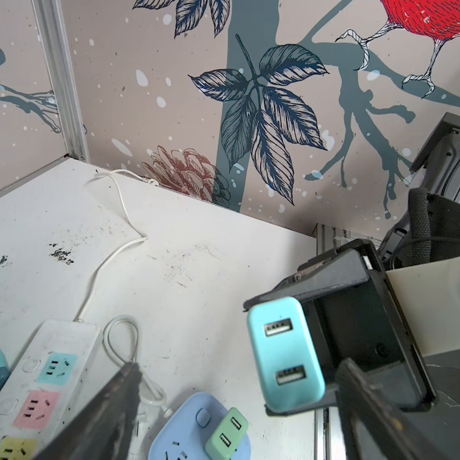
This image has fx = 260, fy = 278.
(1) A crop window is centered on the white power strip. To re-center it on the green plug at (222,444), which way should it slide, right or left?
Solution: right
(2) A tight bounding box around the blue socket block at (288,368) must grow to also include the white power strip. Which side edge has to be pushed outward, the left or right one?
Solution: left
(3) Would the blue socket block at (288,368) need a longer hook than the green plug to pull it in to the camera?
Solution: no
